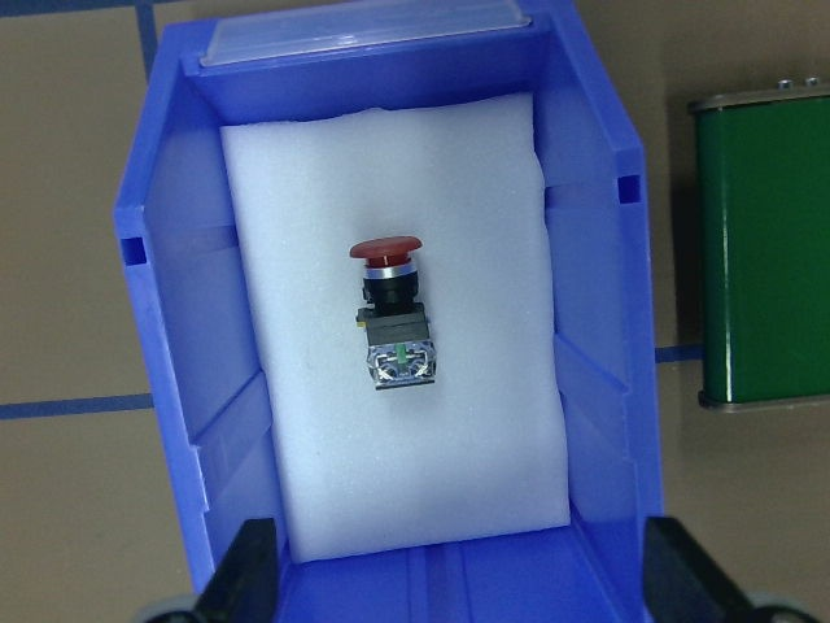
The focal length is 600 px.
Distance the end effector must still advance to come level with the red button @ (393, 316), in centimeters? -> 15.6 centimeters
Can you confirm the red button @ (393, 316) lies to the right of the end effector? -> no
